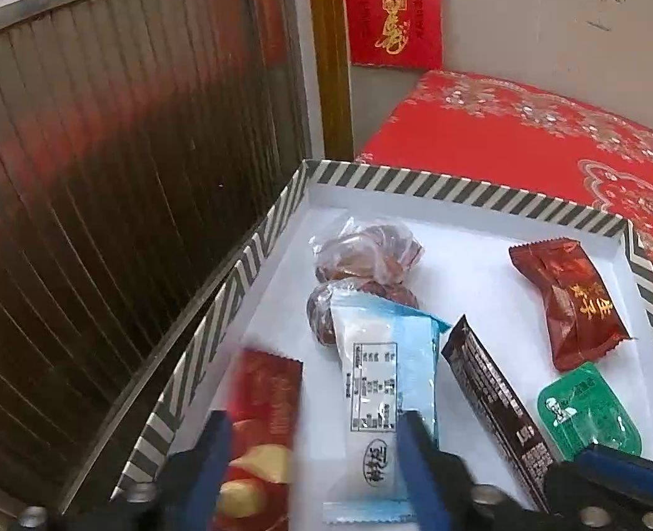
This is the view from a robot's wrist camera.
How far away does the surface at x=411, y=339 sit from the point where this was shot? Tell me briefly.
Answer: 13.5 centimetres.
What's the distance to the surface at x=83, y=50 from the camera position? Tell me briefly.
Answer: That's 25.4 centimetres.
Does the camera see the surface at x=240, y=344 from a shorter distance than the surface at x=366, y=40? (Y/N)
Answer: Y.
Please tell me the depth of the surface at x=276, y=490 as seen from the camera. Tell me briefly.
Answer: About 12.0 centimetres from the camera.
